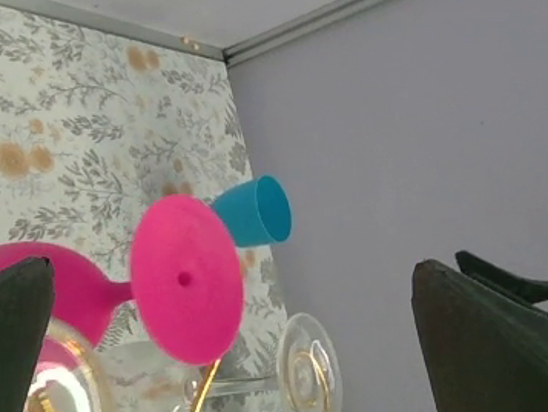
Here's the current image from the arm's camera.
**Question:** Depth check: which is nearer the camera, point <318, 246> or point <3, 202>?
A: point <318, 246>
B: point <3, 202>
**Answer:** B

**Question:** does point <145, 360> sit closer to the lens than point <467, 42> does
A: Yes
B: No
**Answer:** A

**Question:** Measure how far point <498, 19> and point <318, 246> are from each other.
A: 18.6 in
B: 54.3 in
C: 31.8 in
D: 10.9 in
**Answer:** A

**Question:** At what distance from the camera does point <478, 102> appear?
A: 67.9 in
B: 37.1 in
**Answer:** B

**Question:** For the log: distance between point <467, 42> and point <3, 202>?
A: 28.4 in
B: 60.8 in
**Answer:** A

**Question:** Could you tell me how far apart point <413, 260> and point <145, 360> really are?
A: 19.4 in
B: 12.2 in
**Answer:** A

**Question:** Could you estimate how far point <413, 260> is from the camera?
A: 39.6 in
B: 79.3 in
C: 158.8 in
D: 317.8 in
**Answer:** A

